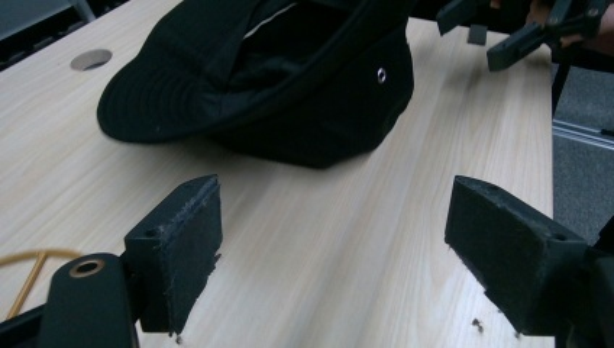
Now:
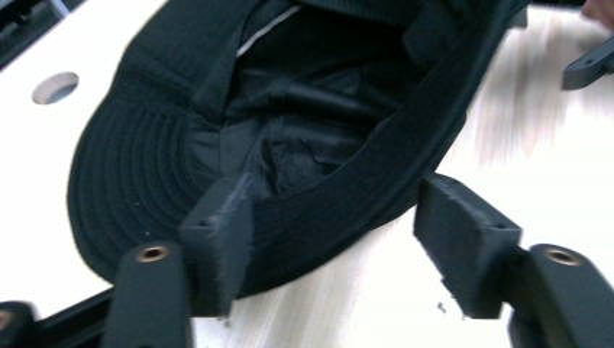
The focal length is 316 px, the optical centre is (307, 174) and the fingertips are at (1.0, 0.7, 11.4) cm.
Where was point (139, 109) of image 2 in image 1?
[160, 71]
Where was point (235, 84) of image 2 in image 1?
[239, 61]
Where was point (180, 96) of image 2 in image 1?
[194, 66]
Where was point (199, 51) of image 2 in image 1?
[214, 32]
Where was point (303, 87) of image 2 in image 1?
[293, 65]
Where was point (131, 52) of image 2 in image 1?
[159, 27]
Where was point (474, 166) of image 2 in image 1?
[427, 136]
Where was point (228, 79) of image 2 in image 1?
[234, 55]
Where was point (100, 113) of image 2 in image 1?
[126, 70]
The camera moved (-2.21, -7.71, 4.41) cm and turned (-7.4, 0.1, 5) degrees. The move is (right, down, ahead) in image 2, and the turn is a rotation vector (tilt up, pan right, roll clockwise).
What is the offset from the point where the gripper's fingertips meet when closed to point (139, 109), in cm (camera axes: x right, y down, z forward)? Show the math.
Same point in image 1: (160, 71)
Lens distortion: small
With the camera's turn undone = (160, 71) rotated by (7.4, -0.1, -5) degrees = (141, 38)
Disparity in y = 38 - 109 = -71 px
Pixels from centre = 38 - 174 = -136 px
Depth = (focal length * move down - pixels from centre * move ahead) / disparity = (316 * (-7.71) - (-136) * 4.41) / (-71) = (-2436.36 - (-599.76)) / (-71) = -1836.6 / (-71) = 25.9 cm
Right of the camera = (x - centre x) * depth / focal length = (139 - 307) * 25.9 / 316 = -13.8 cm
Down from the camera = (y - centre y) * depth / focal length = (109 - 174) * 25.9 / 316 = -5.3 cm
From the fingertips = (right, down, depth) - fingertips = (-13.8, -5.3, 25.9) - (1.0, 0.7, 11.4) = (-14.8, -6.0, 14.5) cm
Would the fingertips close on that exact spot? no
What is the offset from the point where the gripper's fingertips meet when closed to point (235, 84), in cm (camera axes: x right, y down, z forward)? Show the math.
Same point in image 1: (239, 61)
Lens distortion: small
With the camera's turn undone = (239, 61) rotated by (7.4, -0.1, -5) degrees = (223, 19)
Disparity in y = 19 - 84 = -65 px
Pixels from centre = 19 - 174 = -155 px
Depth = (focal length * move down - pixels from centre * move ahead) / disparity = (316 * (-7.71) - (-155) * 4.41) / (-65) = (-2436.36 - (-683.55)) / (-65) = -1752.81 / (-65) = 27.0 cm
Right of the camera = (x - centre x) * depth / focal length = (235 - 307) * 27.0 / 316 = -6.2 cm
Down from the camera = (y - centre y) * depth / focal length = (84 - 174) * 27.0 / 316 = -7.7 cm
From the fingertips = (right, down, depth) - fingertips = (-6.2, -7.7, 27.0) - (1.0, 0.7, 11.4) = (-7.2, -8.4, 15.6) cm
Would the fingertips close on that exact spot? no
